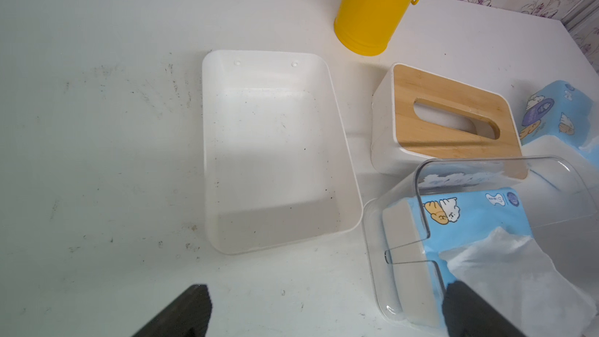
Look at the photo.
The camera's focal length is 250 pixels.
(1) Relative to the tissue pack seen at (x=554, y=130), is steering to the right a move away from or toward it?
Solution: toward
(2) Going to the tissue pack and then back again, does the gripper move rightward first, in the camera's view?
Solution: yes
